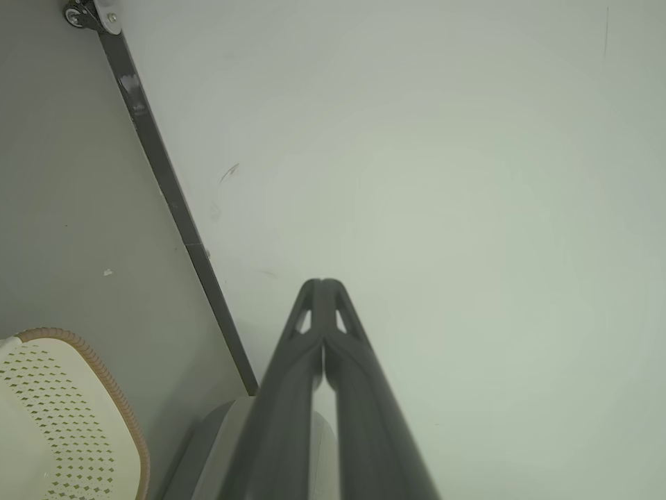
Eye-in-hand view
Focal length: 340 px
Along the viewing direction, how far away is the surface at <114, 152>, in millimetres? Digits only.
609
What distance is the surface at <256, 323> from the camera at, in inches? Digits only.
36.3
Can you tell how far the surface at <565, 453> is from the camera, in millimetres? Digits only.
1052
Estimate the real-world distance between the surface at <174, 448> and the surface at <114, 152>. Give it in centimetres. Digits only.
61.6
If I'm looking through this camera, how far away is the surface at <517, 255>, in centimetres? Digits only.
73.3
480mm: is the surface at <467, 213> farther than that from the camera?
yes
